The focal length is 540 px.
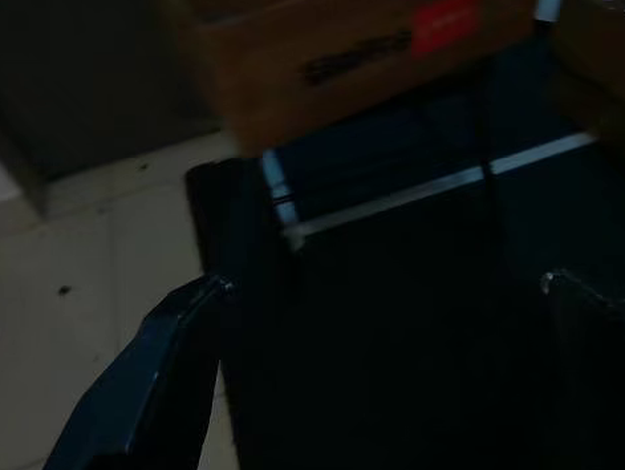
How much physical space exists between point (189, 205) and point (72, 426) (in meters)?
1.119

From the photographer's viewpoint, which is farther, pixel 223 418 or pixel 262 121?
pixel 223 418

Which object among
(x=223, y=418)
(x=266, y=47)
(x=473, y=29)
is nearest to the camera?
(x=266, y=47)

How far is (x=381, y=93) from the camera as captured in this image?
0.660 metres

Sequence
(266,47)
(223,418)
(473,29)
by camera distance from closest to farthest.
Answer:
(266,47) → (473,29) → (223,418)

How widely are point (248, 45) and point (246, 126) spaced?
9.9 centimetres

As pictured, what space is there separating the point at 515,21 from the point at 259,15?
1.191 ft

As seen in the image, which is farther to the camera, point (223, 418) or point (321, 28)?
point (223, 418)

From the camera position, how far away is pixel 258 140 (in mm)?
625

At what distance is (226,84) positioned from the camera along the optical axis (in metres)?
0.556

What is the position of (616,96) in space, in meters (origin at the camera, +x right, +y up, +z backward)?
(0.553, 0.253, -0.939)

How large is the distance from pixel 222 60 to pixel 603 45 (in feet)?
2.369

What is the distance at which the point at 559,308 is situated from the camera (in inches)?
4.17

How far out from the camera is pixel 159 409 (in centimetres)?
7.3

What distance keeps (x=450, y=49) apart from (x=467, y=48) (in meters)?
0.030

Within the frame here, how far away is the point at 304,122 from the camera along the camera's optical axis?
0.638 m

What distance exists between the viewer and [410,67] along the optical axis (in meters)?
0.650

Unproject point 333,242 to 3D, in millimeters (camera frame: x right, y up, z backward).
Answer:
(41, -13, -1032)

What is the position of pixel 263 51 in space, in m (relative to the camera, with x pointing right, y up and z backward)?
(-0.049, 0.185, -0.544)

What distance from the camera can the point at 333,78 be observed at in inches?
24.02

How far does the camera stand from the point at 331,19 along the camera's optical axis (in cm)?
55.2

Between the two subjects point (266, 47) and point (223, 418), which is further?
point (223, 418)

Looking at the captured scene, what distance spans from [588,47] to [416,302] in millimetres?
557
